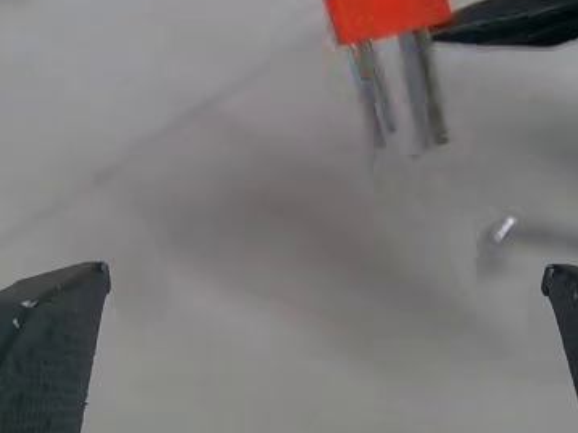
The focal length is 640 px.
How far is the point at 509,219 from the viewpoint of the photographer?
0.884 ft

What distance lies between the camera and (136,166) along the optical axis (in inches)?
10.71

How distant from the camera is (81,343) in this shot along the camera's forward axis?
8.6 cm

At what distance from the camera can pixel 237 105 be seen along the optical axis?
0.305m

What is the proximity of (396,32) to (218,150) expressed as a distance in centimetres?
11.6

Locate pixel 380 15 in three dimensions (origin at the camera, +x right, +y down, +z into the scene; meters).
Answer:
(0.027, -0.058, 0.187)

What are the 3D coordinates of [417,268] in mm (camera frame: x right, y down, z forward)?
(50, 20, 246)

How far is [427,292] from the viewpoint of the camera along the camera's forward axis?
0.238 meters

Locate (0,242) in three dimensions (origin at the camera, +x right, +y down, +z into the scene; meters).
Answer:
(-0.109, 0.010, 0.237)

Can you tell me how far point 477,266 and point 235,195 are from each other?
101 mm

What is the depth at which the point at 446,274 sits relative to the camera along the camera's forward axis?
0.807 feet

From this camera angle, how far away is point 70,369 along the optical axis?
0.081m

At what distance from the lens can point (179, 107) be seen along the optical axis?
301mm

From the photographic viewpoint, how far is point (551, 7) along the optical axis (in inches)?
8.32

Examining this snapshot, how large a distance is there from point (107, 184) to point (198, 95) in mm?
71
